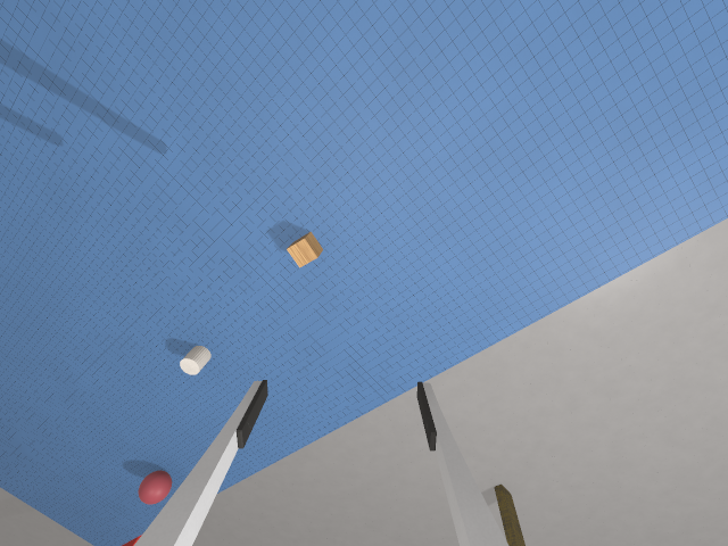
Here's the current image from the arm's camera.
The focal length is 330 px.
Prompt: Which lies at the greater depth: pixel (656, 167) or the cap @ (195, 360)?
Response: The cap @ (195, 360)

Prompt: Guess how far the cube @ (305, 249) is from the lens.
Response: ~11.9 inches

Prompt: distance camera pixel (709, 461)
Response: ~49.1 inches

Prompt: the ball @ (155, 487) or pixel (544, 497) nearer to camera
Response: The ball @ (155, 487)

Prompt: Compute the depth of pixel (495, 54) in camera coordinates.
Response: ~9.6 inches

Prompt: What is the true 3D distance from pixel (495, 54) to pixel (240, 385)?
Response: ~17.0 inches

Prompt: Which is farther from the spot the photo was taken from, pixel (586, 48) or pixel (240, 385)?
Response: Pixel (240, 385)

